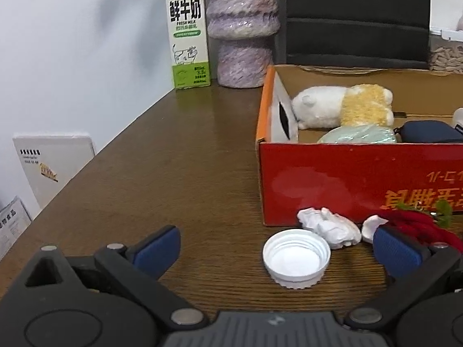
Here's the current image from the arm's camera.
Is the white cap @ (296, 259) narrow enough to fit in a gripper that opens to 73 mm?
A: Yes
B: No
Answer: A
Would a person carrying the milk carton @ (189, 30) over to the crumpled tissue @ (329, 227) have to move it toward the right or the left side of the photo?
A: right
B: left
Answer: A
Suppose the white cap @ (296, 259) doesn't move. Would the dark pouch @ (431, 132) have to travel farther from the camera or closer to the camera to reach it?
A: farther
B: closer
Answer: B
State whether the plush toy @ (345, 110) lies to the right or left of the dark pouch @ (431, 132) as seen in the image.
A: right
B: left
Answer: B
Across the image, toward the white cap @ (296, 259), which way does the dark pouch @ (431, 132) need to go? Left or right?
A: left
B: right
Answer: A
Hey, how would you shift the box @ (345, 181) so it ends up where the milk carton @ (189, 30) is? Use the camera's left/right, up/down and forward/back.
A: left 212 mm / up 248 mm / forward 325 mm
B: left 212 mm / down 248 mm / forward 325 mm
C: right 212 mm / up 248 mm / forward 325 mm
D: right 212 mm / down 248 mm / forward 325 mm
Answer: A
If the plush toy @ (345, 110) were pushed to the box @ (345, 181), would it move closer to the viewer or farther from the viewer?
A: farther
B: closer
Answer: B
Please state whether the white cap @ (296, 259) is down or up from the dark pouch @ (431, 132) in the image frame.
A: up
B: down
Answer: B
